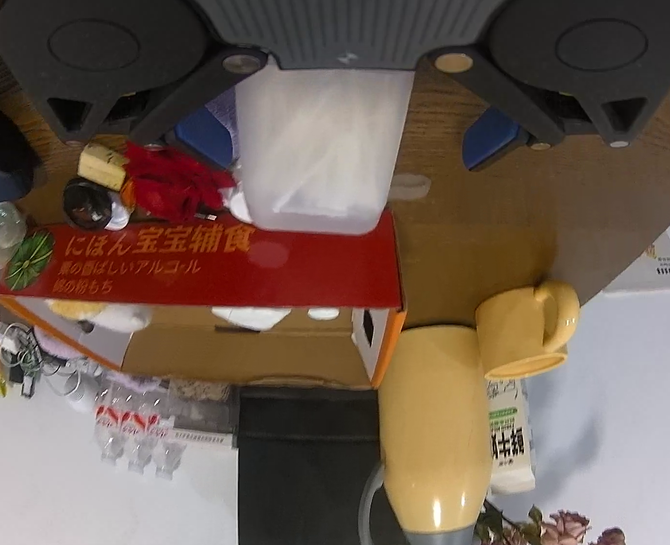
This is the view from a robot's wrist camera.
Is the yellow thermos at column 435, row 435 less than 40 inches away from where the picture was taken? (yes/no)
Yes.

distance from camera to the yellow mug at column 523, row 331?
12.5 inches.

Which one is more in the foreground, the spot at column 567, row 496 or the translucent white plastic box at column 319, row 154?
The translucent white plastic box at column 319, row 154.

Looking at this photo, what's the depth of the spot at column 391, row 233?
8.6 inches.

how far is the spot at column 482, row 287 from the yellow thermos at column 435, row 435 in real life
6.8 inches.

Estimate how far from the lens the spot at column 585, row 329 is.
27.4 inches.

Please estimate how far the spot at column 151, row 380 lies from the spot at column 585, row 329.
34.8 inches.

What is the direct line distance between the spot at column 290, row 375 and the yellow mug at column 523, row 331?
10.0 inches.

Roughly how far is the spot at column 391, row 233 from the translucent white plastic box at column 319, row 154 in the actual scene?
3.7 inches.

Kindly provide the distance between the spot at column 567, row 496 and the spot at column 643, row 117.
31.0 inches.

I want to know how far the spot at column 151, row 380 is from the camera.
18.1 inches.

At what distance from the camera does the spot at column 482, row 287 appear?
13.3 inches.

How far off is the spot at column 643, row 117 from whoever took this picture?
2.4 inches.

